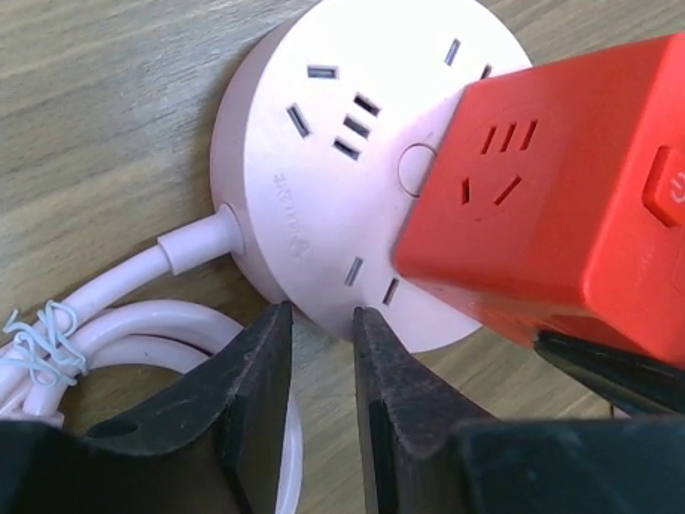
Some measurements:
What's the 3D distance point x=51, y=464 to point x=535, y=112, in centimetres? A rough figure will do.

Straight line: 12 cm.

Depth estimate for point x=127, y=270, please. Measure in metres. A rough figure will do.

It's about 0.14 m away.

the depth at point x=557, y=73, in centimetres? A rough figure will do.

It's roughly 13 cm from the lens.

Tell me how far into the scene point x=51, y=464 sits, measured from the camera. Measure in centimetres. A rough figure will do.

Its depth is about 4 cm.

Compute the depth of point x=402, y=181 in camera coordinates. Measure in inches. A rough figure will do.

Around 6 in.

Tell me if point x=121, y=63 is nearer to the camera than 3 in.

Nope.

